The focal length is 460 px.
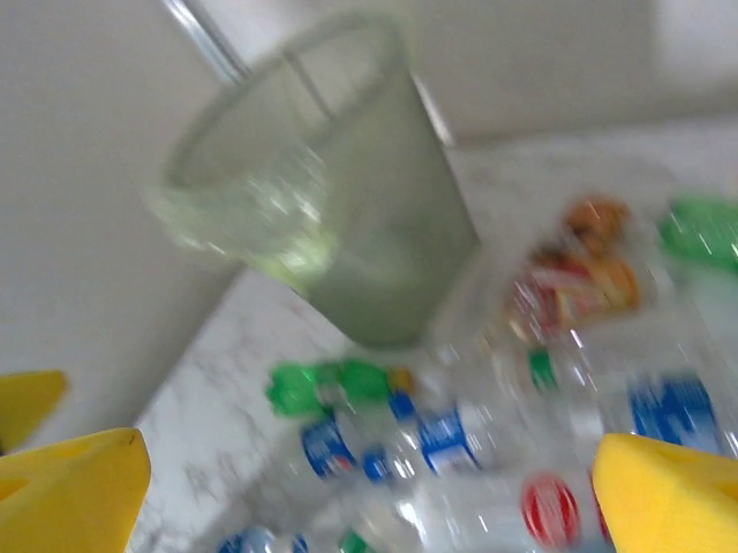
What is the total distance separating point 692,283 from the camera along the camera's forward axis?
1.347 feet

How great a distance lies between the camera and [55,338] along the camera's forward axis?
665 mm

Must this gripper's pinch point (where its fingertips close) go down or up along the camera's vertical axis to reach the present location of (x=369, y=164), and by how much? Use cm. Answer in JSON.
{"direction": "up", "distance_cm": 12.7}

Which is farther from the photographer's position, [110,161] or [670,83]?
[110,161]

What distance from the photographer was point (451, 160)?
710 mm

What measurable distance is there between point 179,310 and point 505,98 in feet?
2.097

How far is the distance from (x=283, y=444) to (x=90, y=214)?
1.510ft

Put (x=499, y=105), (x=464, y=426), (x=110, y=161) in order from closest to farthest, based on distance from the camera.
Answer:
(x=464, y=426), (x=499, y=105), (x=110, y=161)

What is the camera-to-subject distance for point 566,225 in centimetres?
44.8

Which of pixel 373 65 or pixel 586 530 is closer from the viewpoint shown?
pixel 586 530

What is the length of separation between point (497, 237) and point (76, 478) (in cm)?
47.1

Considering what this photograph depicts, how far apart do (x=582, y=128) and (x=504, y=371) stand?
0.399 metres

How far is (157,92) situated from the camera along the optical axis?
0.743 m

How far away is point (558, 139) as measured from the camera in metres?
0.617

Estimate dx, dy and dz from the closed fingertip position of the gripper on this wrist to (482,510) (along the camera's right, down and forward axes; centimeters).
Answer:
(8.3, 13.4, 23.9)

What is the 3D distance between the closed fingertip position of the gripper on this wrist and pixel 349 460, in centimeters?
37.3

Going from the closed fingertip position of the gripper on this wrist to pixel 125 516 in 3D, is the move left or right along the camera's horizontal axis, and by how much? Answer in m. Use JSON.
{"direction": "left", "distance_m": 0.047}

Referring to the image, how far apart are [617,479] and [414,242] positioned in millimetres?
346

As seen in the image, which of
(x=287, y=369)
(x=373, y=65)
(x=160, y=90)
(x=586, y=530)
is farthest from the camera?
(x=160, y=90)

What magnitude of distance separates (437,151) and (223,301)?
511 mm

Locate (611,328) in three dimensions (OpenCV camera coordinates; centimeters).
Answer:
(20.3, 4.1, 37.6)

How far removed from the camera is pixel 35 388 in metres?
0.319

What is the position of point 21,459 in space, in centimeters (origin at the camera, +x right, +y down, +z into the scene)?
(-5.9, 3.0, 7.6)

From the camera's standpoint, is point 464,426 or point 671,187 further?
point 671,187

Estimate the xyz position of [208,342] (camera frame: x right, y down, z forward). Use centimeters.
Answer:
(-26.1, 10.2, 73.7)

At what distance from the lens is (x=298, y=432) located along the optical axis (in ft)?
1.754

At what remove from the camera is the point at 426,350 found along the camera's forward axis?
51.1 cm
